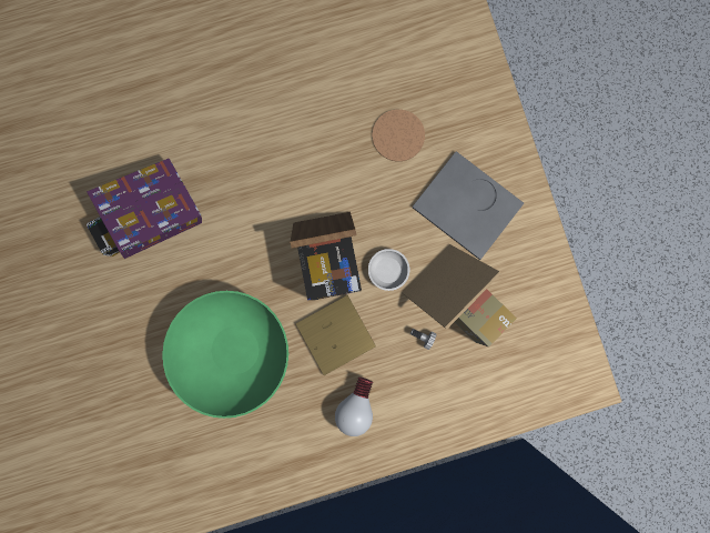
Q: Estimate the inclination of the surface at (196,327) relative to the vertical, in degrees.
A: 45
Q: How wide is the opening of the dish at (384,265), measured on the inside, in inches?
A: 2.4
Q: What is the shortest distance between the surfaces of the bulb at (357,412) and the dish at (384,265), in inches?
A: 5.6
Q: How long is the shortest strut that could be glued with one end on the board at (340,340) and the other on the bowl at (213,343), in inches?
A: 1.3
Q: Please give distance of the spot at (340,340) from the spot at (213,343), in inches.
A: 8.1
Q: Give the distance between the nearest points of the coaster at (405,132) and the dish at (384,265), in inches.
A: 5.9
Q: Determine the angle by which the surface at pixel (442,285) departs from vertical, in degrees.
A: 35
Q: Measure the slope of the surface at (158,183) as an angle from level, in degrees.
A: 18
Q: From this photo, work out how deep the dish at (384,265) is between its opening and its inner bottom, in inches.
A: 0.7
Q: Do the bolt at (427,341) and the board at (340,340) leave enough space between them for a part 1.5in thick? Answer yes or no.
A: Yes
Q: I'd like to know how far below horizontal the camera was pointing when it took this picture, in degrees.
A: 86
